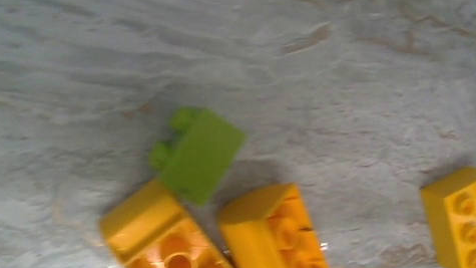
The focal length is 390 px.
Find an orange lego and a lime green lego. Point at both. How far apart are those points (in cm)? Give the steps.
Orange lego: at (154, 239), depth ≈ 15.0 cm
Lime green lego: at (189, 162), depth ≈ 13.9 cm
Gap in the image plane ≈ 3.3 cm
Depth gap = 15.0 - 13.9 = 1.1 cm
Straight-line distance = sqrt(gap in the image plane^2 + depth gap^2) = sqrt(3.3^2 + 1.1^2) = 3.5 cm
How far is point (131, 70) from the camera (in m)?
0.157
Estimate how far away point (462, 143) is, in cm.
20.6
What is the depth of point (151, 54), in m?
0.158
